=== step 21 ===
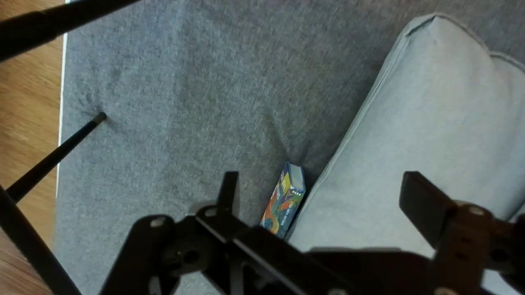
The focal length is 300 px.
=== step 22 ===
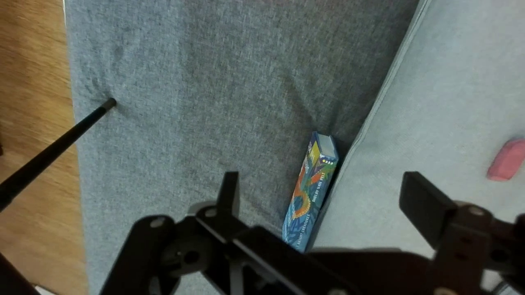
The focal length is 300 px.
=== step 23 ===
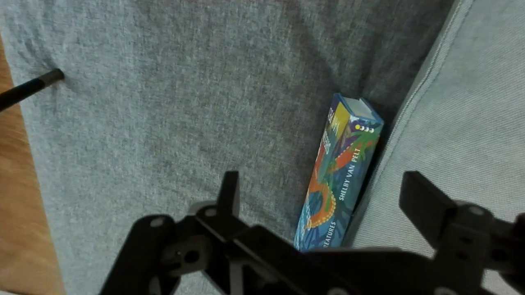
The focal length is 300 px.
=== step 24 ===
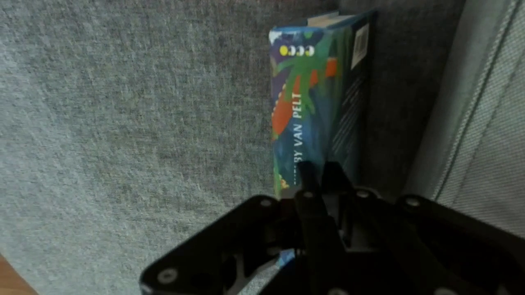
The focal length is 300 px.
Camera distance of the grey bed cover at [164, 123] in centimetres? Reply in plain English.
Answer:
31.2 centimetres or so.
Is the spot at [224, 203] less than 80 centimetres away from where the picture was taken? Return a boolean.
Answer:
True
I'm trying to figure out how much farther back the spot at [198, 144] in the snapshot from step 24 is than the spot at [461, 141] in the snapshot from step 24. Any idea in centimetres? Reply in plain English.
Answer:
Around 17.0 centimetres deeper.
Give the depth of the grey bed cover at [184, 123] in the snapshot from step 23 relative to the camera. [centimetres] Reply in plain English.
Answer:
About 47.6 centimetres from the camera.
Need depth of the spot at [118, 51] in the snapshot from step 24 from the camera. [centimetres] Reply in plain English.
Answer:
It's 27.3 centimetres away.
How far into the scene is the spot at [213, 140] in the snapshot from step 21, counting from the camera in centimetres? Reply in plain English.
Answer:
Roughly 71.3 centimetres from the viewpoint.
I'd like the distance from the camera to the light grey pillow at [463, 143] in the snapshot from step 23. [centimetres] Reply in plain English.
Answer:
Estimated at 21.1 centimetres.
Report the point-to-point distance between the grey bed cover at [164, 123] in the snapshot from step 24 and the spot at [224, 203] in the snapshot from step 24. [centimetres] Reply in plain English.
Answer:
I'd say 11.7 centimetres.
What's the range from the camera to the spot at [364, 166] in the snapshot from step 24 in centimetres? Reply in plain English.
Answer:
31.7 centimetres or so.
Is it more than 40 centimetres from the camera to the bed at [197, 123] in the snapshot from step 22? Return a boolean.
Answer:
True
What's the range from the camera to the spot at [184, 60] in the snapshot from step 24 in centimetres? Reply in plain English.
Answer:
27.2 centimetres.
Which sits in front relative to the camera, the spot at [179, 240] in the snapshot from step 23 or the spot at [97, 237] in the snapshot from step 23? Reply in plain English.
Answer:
The spot at [179, 240] in the snapshot from step 23 is nearer the lens.
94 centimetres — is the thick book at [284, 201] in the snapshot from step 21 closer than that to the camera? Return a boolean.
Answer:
True
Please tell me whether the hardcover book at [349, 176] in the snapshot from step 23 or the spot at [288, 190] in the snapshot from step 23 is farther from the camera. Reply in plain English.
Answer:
The spot at [288, 190] in the snapshot from step 23 is farther.
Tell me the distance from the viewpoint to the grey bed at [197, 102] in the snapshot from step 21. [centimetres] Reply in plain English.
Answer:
Its depth is about 68.1 centimetres.
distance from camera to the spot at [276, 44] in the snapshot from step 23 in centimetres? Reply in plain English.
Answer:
Approximately 38.5 centimetres.
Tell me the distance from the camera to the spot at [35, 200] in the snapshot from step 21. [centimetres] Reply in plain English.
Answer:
Its depth is about 161.9 centimetres.
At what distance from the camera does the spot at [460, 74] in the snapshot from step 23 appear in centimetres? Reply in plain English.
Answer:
I'd estimate 21.0 centimetres.
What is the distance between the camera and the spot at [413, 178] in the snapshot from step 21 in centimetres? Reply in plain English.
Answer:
Looks like 14.8 centimetres.
